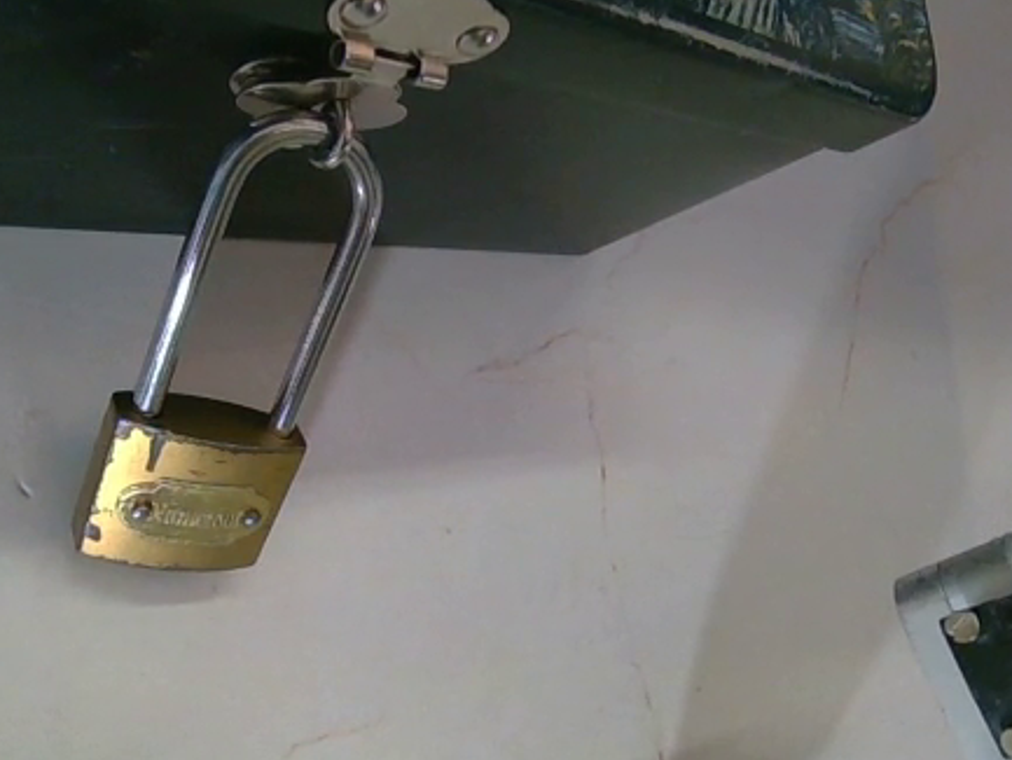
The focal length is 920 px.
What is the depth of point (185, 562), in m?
0.15
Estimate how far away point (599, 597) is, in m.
0.22
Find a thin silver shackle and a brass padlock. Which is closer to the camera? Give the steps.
Thin silver shackle: pixel (293, 129), depth ≈ 11.4 cm
Brass padlock: pixel (190, 480), depth ≈ 13.7 cm
Comparison: 11.4 < 13.7
Answer: thin silver shackle
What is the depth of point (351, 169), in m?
0.12
